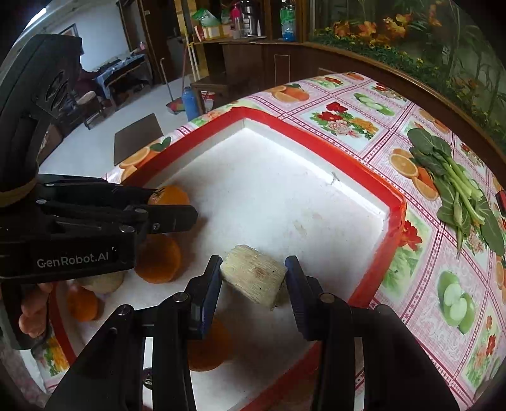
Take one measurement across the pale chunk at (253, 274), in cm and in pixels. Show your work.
True size ≈ 2.6 cm
Opposite edges: (243, 295), (264, 253)
Apparent size = sqrt((264 - 243)^2 + (295 - 253)^2) = 47 px
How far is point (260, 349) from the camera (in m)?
0.102
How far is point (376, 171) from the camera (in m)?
0.181
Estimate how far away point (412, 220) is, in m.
0.144
